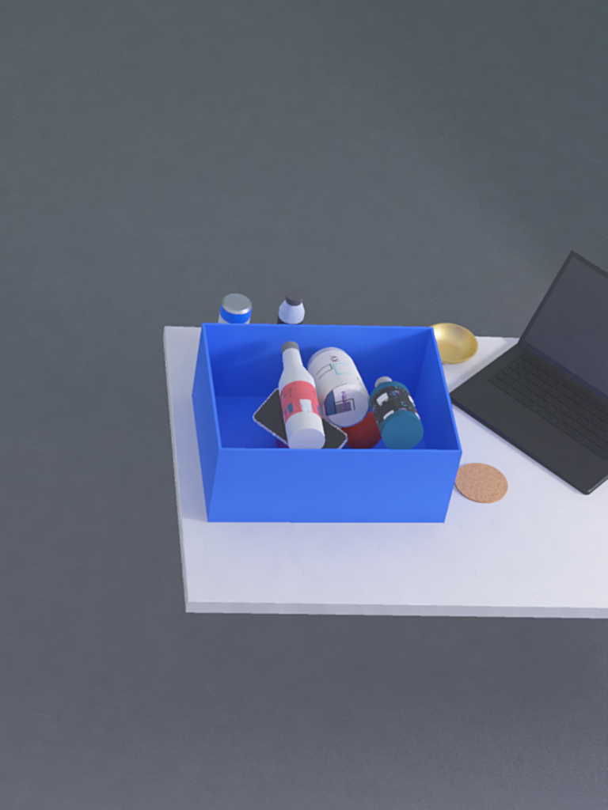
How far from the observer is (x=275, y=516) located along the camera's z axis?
3974 millimetres

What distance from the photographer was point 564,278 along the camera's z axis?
170.49 inches

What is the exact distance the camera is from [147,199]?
18.695ft

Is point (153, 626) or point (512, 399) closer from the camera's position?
point (512, 399)

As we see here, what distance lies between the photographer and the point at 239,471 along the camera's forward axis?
153.04 inches

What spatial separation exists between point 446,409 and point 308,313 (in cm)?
150.5

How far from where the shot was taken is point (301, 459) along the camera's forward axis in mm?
3885

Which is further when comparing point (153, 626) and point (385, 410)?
point (153, 626)

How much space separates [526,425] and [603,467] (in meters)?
0.155

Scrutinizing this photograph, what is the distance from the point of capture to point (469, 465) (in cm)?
413.6

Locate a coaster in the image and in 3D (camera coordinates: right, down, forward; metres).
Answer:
(480, 482), at (0.302, 0.133, 4.110)

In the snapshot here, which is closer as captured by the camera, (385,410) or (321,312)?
(385,410)

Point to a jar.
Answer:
(339, 387)

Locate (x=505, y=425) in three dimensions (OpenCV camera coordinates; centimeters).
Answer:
(35.2, 3.7, 420.8)

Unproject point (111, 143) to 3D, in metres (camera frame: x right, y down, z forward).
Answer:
(-0.467, -0.633, 5.832)

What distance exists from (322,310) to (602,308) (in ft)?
4.269

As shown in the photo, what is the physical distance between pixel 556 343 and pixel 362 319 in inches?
47.50

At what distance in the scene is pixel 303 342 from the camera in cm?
411.1

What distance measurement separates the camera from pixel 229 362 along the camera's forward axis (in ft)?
13.529
